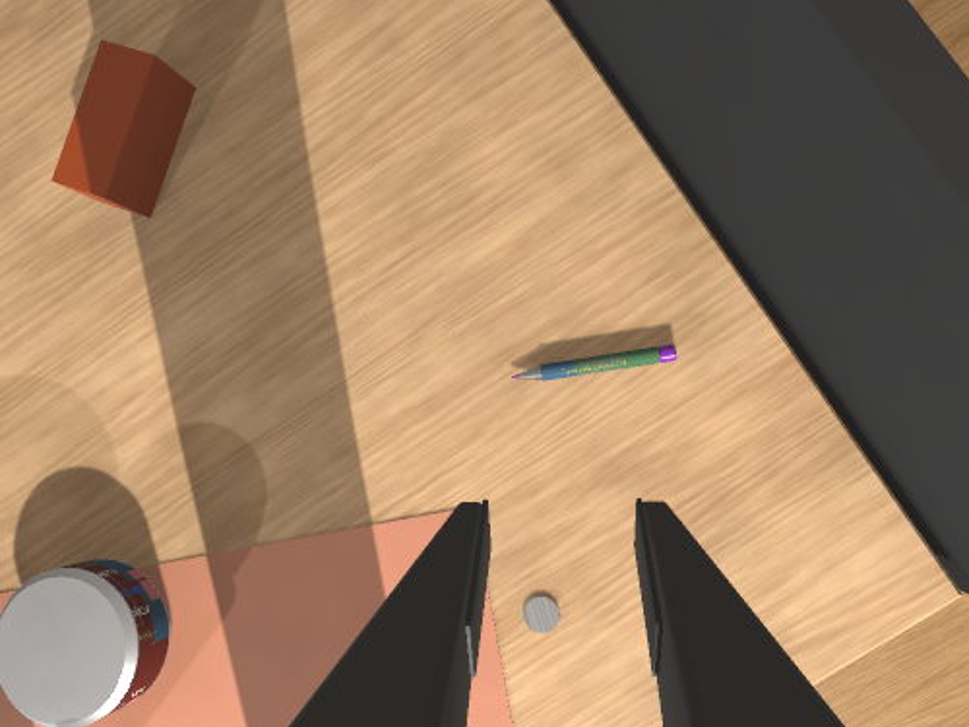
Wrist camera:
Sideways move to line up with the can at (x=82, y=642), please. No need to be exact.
Just about 25 cm to the left.
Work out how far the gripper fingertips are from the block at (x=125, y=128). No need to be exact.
Estimated at 40 cm.
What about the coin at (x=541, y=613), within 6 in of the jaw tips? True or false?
false
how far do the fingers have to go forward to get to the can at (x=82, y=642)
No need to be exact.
Still 18 cm.
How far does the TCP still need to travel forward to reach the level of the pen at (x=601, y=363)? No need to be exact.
Approximately 26 cm.
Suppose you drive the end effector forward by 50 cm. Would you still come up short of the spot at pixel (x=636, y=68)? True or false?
false
